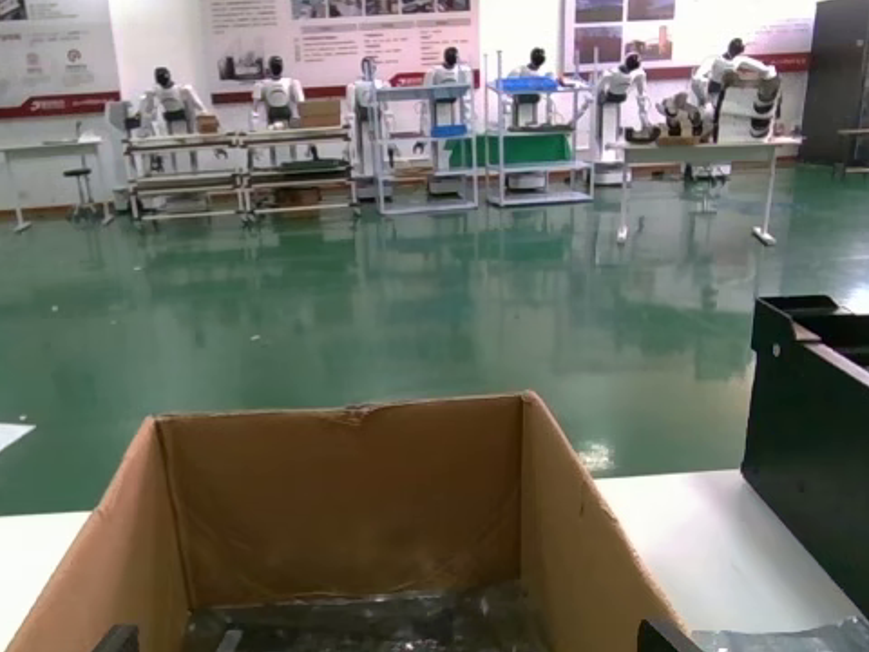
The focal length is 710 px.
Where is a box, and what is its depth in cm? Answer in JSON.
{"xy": [455, 493], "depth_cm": 46.1}
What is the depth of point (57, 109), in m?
6.183
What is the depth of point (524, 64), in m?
6.434
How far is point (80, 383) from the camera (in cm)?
314.3
